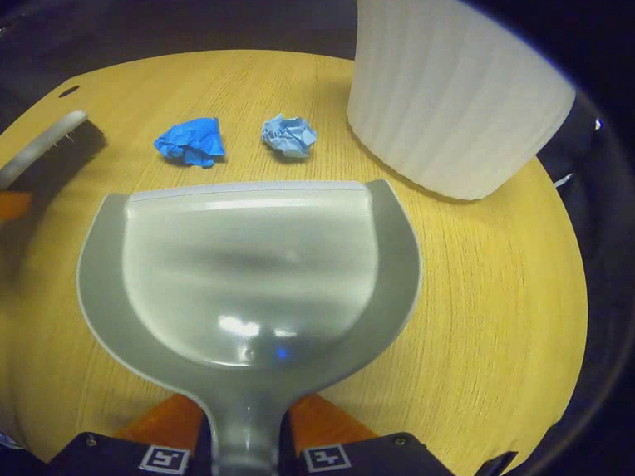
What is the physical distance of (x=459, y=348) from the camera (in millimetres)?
168

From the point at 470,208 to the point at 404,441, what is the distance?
244mm

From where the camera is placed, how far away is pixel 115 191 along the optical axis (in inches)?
7.03

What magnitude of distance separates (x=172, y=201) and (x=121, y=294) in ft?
0.273

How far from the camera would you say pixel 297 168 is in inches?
8.67

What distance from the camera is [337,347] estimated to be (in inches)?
5.54

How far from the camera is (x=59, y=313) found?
11.9cm

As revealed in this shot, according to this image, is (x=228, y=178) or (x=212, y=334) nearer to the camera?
(x=212, y=334)

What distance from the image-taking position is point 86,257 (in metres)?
0.115

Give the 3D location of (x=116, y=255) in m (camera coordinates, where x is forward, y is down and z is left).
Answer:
(0.140, 0.010, 0.132)

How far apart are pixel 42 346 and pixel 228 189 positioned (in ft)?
0.670

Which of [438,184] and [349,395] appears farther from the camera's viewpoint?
[438,184]

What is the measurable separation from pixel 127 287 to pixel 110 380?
0.076 meters

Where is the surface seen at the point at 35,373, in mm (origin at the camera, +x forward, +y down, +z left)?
(87, 115, 208)

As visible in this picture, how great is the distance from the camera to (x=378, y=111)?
0.653 feet

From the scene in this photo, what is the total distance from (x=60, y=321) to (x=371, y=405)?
0.766ft

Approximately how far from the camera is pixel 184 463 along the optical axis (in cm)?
4.4

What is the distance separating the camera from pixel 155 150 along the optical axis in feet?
0.679

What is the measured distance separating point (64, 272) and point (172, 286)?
0.103 meters

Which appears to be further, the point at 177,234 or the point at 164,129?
the point at 164,129

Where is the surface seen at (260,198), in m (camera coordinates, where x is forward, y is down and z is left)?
(0.179, -0.032, 0.038)
